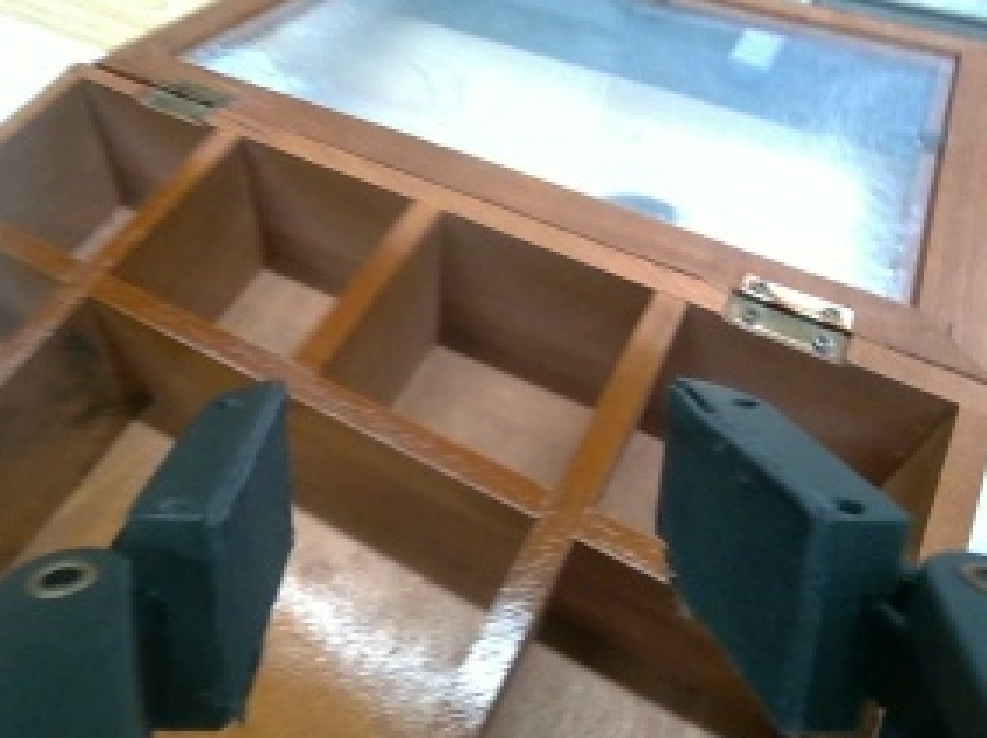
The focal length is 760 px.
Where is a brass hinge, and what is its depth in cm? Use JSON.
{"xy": [782, 316], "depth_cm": 16.7}
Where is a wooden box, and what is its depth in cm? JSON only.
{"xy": [169, 246], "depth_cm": 20.3}
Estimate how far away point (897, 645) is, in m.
0.07
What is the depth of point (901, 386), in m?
0.16
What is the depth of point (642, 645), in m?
0.17
